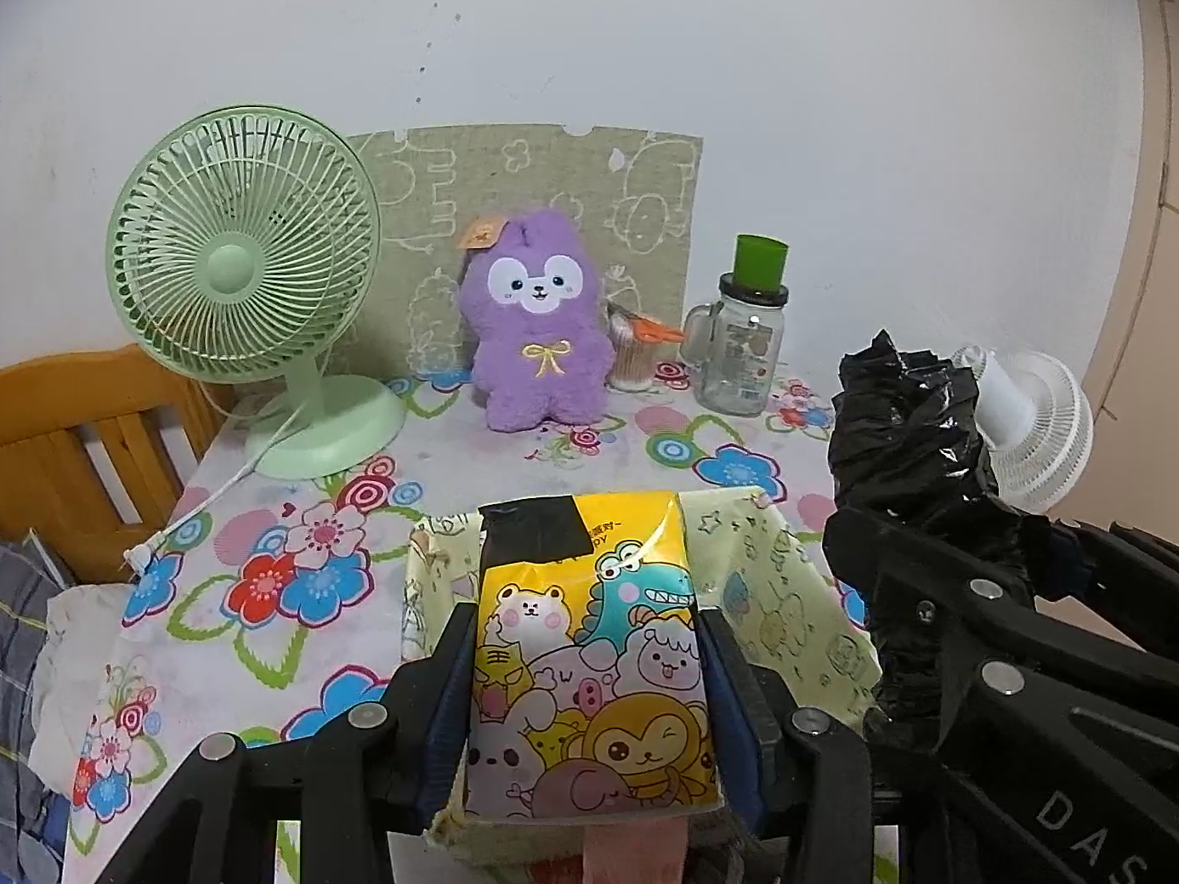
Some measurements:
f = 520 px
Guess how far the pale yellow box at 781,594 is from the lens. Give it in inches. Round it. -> Approximately 10 inches.
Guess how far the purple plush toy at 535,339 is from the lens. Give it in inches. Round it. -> Approximately 18 inches.
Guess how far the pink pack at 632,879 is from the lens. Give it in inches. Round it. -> Approximately 6 inches.
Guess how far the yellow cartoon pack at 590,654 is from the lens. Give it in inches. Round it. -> Approximately 4 inches.
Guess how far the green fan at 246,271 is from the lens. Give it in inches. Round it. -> Approximately 11 inches.
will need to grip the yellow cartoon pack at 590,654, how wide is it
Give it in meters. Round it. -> Something like 0.04 meters.
